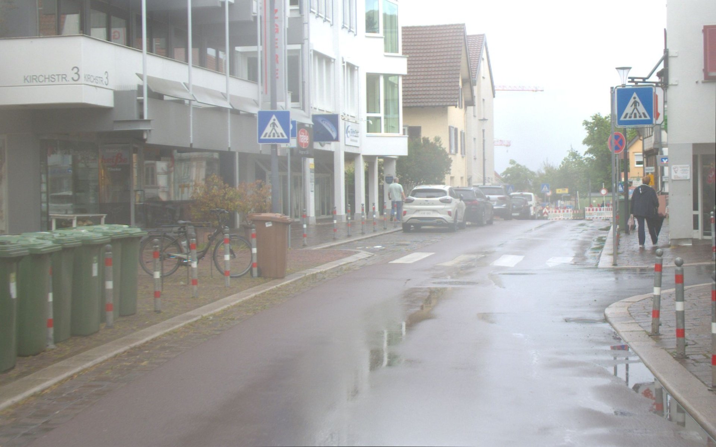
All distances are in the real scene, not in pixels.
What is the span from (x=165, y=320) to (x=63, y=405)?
5.55 m

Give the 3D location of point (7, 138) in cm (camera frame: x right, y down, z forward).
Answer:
(-779, -180, 2859)

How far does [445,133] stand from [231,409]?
64.1m

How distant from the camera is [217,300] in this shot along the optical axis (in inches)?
686

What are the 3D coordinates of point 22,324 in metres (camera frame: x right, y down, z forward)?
(-2.74, 0.86, 10.52)

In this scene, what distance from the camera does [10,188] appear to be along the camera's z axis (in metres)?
29.9

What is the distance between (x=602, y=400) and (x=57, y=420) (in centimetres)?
399

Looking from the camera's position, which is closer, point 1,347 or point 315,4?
point 1,347

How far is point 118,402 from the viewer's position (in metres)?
9.37

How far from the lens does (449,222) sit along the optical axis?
136ft

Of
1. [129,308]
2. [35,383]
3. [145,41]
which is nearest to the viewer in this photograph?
[35,383]

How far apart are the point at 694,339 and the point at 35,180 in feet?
61.2

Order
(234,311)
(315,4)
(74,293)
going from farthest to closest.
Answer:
(315,4) > (234,311) > (74,293)

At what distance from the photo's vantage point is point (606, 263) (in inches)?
1050

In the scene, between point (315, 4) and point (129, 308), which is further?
point (315, 4)

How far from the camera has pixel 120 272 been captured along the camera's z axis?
13.7 m

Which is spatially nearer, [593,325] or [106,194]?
[593,325]

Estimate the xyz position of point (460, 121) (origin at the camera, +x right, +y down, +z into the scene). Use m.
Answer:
(6.02, -5.53, 73.04)

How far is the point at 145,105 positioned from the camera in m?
27.9

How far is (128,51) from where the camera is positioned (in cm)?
2826

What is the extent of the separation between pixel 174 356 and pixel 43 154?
1742 centimetres

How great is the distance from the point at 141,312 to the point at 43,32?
594 inches

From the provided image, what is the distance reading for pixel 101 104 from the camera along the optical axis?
26772mm
